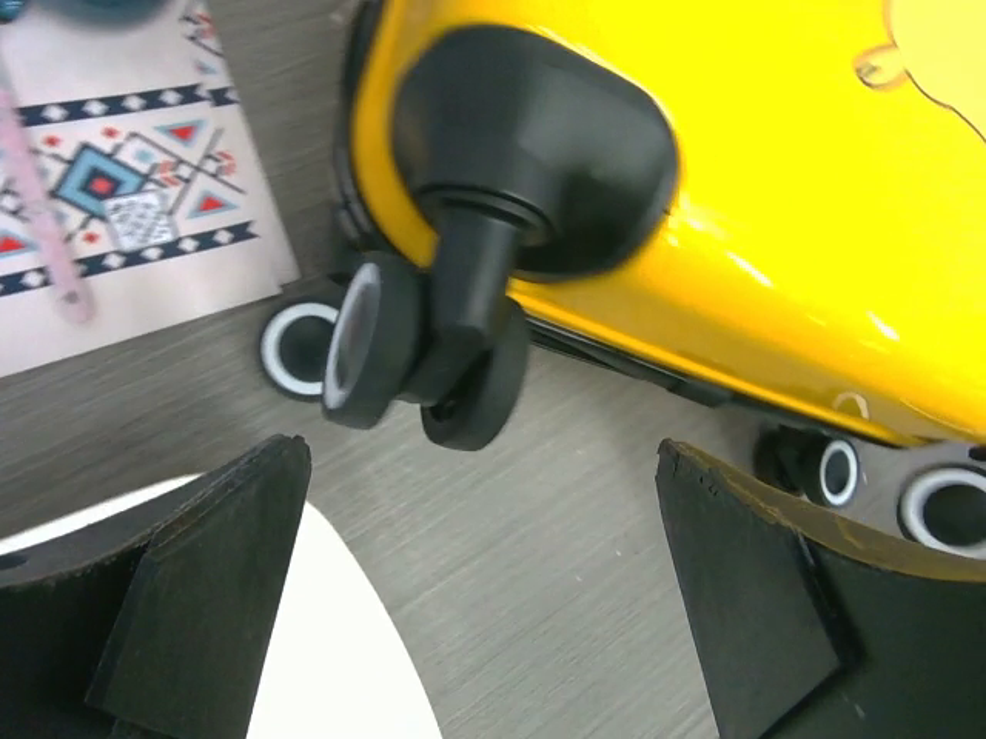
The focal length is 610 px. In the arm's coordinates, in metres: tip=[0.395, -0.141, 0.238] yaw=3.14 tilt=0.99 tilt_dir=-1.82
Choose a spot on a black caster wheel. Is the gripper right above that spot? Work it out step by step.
Black caster wheel: pixel (470, 416)
Going straight down, the gripper lands at: (430, 438)
Offset right in the image ~ 0.008 m
Offset up in the image ~ 0.007 m
Image right, in the arm's axes = (cos(yaw), sin(yaw)) = (cos(3.14), sin(3.14)) = (-1.000, 0.002)
Image up, in the arm's axes = (-sin(yaw), cos(yaw)) = (-0.002, -1.000)
Move = offset right * image right + offset up * image up = 0.008 * (-1.000, 0.002) + 0.007 * (-0.002, -1.000) = (-0.008, -0.007) m
Target = tip + move = (0.395, -0.141) + (-0.008, -0.007) = (0.387, -0.148) m
Length of the move = sqrt((-0.008)**2 + (-0.007)**2) = 0.011 m
Lined up (within 0.02 m)? 0.011 < 0.02, so yes
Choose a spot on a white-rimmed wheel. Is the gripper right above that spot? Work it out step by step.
White-rimmed wheel: pixel (296, 337)
Going straight down, the gripper lands at: (430, 438)
Offset right in the image ~ -0.032 m
Offset up in the image ~ 0.050 m
Image right, in the arm's axes = (cos(yaw), sin(yaw)) = (cos(3.14), sin(3.14)) = (-1.000, 0.002)
Image up, in the arm's axes = (-sin(yaw), cos(yaw)) = (-0.002, -1.000)
Move = offset right * image right + offset up * image up = -0.032 * (-1.000, 0.002) + 0.050 * (-0.002, -1.000) = (0.032, -0.050) m
Target = tip + move = (0.395, -0.141) + (0.032, -0.050) = (0.427, -0.191) m
Length of the move = sqrt(0.032**2 + (-0.050)**2) = 0.059 m
Lined up (within 0.02 m)? 0.059 >= 0.02, so no
